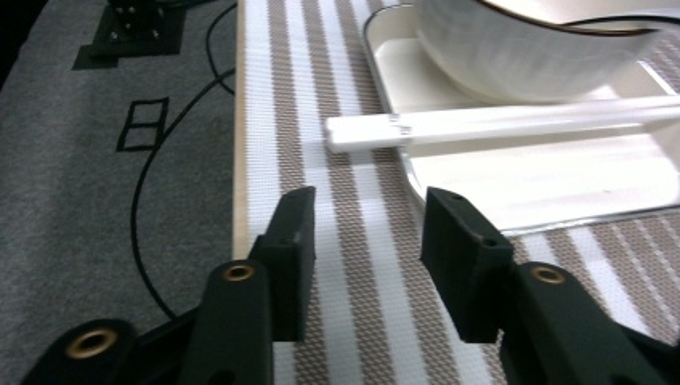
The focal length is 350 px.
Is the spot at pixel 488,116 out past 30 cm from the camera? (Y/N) N.
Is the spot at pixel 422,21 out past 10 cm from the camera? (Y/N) Y.
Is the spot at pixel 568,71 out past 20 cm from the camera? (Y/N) N.
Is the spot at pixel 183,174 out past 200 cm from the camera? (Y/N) N.
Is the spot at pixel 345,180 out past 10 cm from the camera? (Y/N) Y.
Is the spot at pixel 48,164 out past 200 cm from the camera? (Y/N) N.
